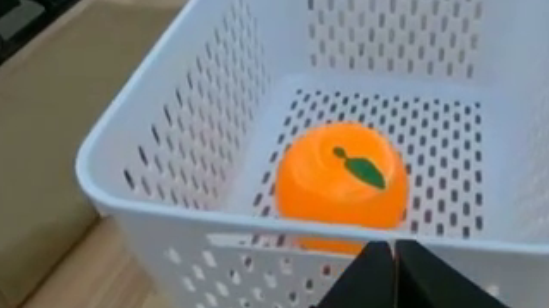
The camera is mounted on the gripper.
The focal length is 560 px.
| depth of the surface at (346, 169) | 19.8 centimetres |
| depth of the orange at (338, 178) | 19.5 centimetres |
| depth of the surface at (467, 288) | 7.9 centimetres |
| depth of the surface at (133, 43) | 35.5 centimetres |
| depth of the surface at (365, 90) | 30.4 centimetres |
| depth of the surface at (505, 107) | 27.0 centimetres |
